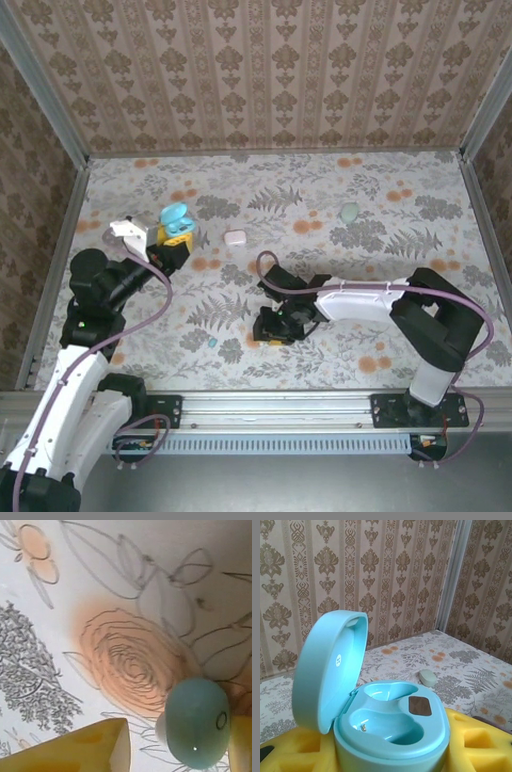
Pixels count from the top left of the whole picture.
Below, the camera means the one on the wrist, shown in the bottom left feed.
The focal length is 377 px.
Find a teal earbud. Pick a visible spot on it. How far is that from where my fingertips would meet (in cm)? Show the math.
Where the fingertips would meet: at (179, 733), depth ≈ 9.3 cm
Teal earbud: at (196, 721), depth ≈ 8.6 cm
Ahead = object depth - fingertip depth = 8.6 - 9.3 = -0.7 cm
Right of the fingertips ≈ 0.4 cm
Down from the fingertips ≈ -0.6 cm
Straight-line distance = sqrt(ahead^2 + right^2 + down^2) = sqrt((-0.7)^2 + 0.4^2 + (-0.6)^2) = 1.0 cm
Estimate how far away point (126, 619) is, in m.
0.097
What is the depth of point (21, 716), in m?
0.158
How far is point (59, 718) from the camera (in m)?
0.142
